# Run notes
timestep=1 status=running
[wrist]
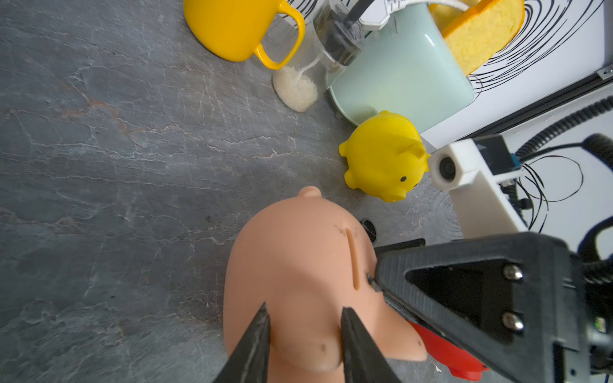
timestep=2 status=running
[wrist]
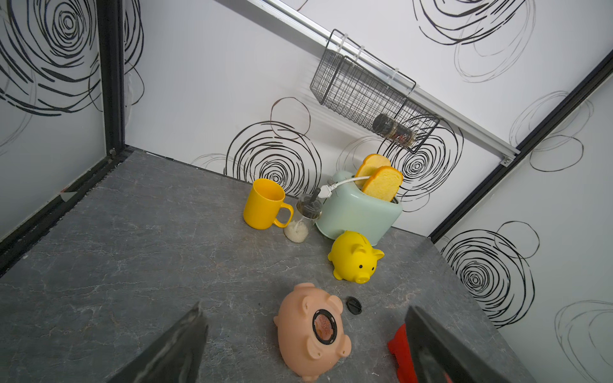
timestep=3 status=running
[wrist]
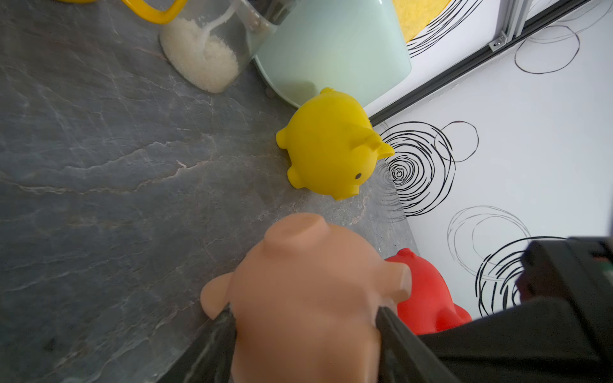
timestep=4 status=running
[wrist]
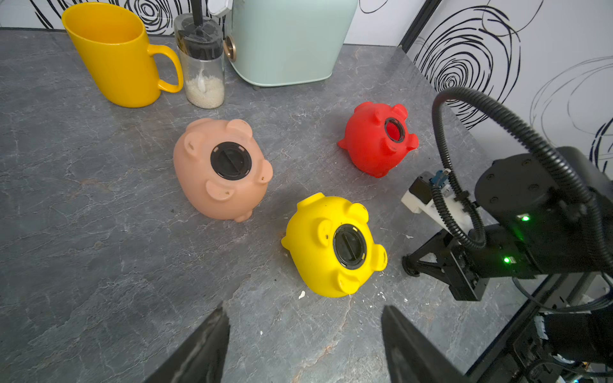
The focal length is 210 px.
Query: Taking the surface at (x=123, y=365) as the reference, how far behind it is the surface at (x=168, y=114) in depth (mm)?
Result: 139
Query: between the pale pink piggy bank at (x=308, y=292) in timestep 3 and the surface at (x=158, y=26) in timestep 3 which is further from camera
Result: surface at (x=158, y=26) in timestep 3
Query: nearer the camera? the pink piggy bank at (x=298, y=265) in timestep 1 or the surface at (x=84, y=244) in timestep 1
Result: pink piggy bank at (x=298, y=265) in timestep 1
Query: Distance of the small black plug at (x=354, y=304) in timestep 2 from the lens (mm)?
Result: 489
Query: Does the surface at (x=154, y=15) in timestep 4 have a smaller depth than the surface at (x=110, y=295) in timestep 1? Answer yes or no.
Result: No.
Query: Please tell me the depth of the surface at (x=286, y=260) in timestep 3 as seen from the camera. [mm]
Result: 102
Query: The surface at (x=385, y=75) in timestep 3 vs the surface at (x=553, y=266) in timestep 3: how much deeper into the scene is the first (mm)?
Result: 214
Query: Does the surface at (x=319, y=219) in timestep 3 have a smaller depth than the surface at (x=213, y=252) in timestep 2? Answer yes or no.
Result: Yes.
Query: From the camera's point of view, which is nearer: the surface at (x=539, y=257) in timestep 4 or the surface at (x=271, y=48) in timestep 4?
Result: surface at (x=539, y=257) in timestep 4
